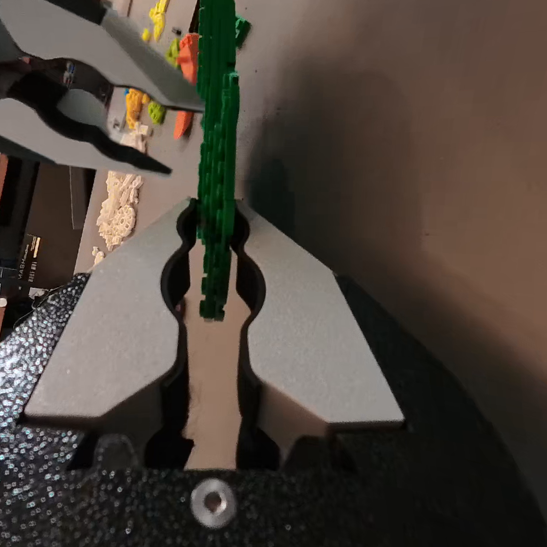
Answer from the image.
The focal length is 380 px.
farther from camera: the spot at pixel (x=361, y=323) or the grey table at (x=442, y=81)? -> grey table at (x=442, y=81)
Work out how far the green plate assembly at (x=217, y=130) is from the camera's viewpoint. [inches] Just the number. -> 4.7
Along the viewing direction, how far away is the spot at pixel (x=228, y=133), in inches? Just the number. -> 4.5
closest to cam between the spot at pixel (x=417, y=93) and the spot at pixel (x=194, y=88)? -> spot at pixel (x=417, y=93)
The spot at pixel (x=107, y=76) — depth, in inches? Just the number. -> 6.1
How far away from the viewer does the spot at pixel (x=441, y=401) sit, in inches? Just the number. -> 2.9
the depth at the spot at pixel (x=67, y=383), in inches? Just the number. -> 2.6
